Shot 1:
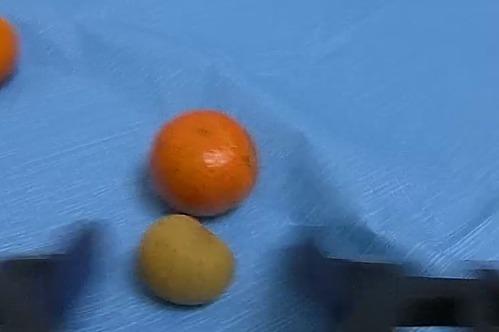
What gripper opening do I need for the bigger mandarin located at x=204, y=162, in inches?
1.4 in
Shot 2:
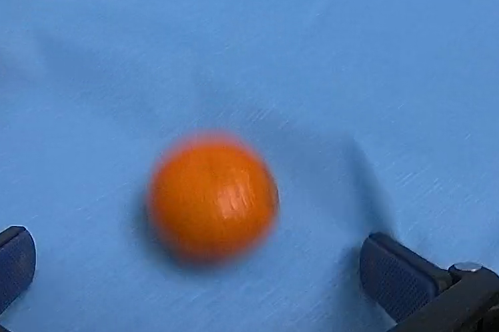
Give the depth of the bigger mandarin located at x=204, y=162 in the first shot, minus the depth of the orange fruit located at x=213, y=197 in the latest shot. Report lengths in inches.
1.0 in
